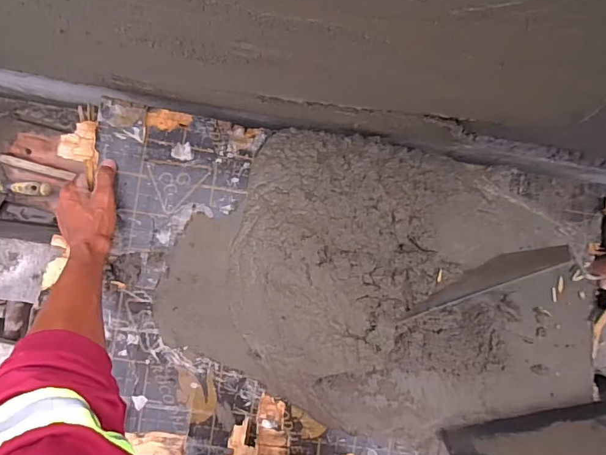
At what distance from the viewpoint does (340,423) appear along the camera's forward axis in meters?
0.628

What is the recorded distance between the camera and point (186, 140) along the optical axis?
2.045 feet

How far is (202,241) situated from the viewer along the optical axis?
0.620 metres

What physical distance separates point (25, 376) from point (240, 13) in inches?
13.89

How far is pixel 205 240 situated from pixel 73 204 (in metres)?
0.181

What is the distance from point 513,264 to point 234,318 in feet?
1.209

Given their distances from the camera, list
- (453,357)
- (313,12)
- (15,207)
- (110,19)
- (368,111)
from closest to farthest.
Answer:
(313,12) < (110,19) < (368,111) < (453,357) < (15,207)

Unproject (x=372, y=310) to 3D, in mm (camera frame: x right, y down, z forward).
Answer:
(93, 112, 590)

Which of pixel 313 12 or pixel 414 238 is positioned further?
pixel 414 238

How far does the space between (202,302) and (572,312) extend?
55.4cm

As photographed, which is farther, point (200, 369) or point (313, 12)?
point (200, 369)

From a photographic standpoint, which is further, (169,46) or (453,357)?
(453,357)

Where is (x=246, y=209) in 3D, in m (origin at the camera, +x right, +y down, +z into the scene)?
(-0.084, -0.027, 0.628)

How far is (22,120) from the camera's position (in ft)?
2.827

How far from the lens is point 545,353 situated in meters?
0.666

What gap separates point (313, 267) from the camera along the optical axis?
0.598 meters

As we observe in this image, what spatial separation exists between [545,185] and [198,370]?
0.596 meters

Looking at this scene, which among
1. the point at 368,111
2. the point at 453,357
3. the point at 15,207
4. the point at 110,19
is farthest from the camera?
the point at 15,207

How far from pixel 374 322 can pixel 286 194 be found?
0.705 ft

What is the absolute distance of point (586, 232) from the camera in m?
0.690

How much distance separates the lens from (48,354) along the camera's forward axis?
1.211 ft

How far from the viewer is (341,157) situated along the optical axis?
631 mm

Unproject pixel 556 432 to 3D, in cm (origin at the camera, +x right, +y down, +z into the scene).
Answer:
(34.1, 27.7, 60.1)
